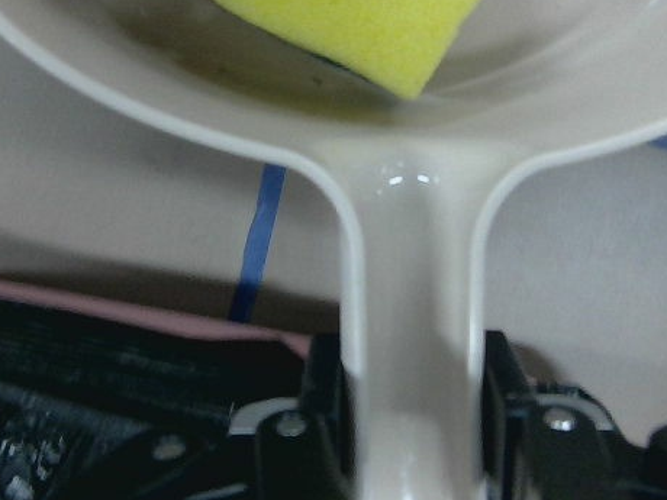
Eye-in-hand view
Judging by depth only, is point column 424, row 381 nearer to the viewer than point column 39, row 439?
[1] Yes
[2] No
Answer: 1
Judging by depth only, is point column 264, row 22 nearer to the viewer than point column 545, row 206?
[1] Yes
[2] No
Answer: 1
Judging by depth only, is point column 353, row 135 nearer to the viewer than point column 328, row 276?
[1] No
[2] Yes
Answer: 2
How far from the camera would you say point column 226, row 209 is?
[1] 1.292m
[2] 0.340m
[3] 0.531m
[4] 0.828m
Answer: 2
